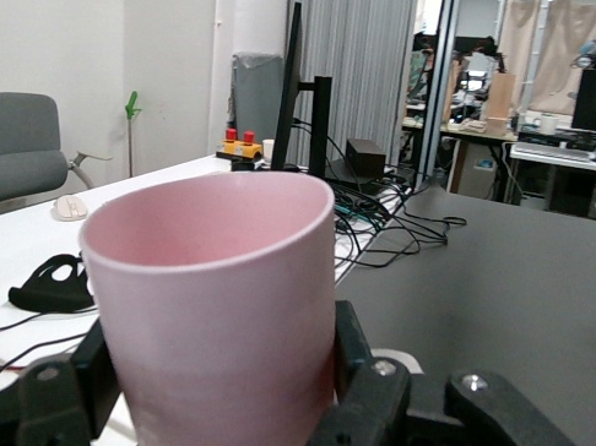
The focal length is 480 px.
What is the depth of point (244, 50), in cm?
245.8
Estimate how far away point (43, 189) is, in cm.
201.4
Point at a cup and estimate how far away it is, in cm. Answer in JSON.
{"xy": [210, 268], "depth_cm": 9.7}
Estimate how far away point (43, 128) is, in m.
2.06
